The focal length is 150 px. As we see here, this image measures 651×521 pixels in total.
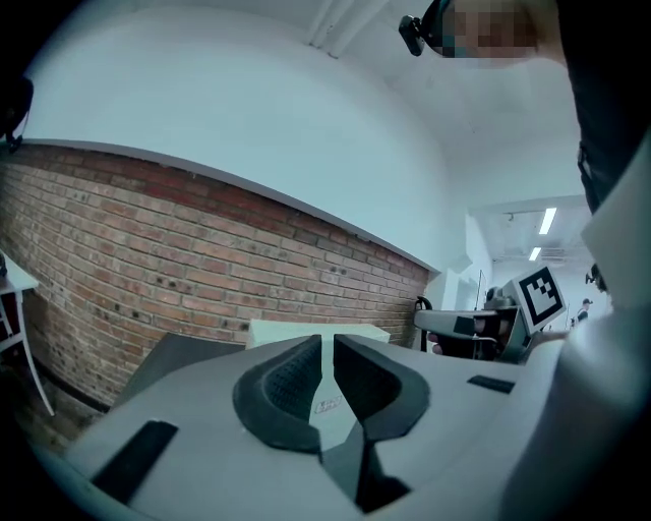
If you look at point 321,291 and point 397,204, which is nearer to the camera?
point 321,291

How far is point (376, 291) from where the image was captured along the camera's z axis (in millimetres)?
1020

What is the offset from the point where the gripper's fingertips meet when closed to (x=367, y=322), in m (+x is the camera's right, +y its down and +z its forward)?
(0.264, 0.384, 0.873)

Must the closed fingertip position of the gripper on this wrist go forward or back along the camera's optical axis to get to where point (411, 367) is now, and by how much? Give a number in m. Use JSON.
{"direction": "back", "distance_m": 0.053}

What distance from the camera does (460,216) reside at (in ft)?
4.04

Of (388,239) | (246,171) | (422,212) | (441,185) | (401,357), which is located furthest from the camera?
(441,185)

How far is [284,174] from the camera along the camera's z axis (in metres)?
0.56

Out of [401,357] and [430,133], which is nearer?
[401,357]

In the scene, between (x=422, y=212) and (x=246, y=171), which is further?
(x=422, y=212)

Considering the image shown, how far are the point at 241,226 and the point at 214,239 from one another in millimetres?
129

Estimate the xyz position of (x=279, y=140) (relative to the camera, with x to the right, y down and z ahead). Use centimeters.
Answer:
(-20.5, -49.7, 54.3)

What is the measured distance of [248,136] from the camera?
0.48 metres

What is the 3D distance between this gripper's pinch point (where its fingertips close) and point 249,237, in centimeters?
63.9

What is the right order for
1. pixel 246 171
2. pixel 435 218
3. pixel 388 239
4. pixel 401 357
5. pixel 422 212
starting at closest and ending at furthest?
pixel 401 357 < pixel 246 171 < pixel 388 239 < pixel 422 212 < pixel 435 218

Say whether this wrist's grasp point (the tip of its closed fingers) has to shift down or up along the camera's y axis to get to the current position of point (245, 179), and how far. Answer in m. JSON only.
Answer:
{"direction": "up", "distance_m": 0.346}

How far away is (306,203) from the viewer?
615 mm

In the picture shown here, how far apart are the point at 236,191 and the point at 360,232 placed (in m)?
0.65

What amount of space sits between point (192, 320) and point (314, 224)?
28.43 inches

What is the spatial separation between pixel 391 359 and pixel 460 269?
1.87m

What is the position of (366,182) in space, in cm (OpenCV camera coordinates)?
(21.4, -41.5, 78.0)

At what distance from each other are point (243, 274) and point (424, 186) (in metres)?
1.47

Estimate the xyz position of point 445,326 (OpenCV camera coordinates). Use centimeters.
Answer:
(12.6, 7.4, 13.4)

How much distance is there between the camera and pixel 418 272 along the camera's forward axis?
1306 mm

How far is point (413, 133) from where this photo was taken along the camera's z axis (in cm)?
109.9

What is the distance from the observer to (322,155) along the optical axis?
0.65 meters

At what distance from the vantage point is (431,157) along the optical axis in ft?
4.13

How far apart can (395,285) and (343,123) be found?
1.15m
